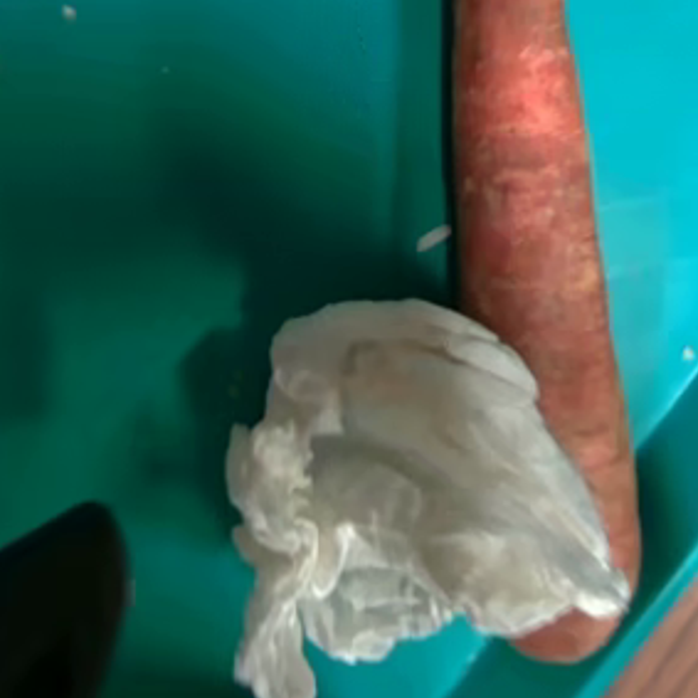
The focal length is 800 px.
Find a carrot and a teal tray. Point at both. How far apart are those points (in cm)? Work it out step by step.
Carrot: pixel (519, 136), depth ~ 10.6 cm
Teal tray: pixel (53, 104), depth ~ 10.4 cm
Offset in the image plane ~ 6.1 cm
Depth offset = 10.6 - 10.4 = 0.2 cm
Straight-line distance = sqrt(offset in the image plane**2 + depth offset**2) = sqrt(6.1**2 + 0.2**2) = 6.1 cm
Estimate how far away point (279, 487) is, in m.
0.11
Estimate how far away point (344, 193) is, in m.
0.12
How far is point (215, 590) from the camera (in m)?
0.13
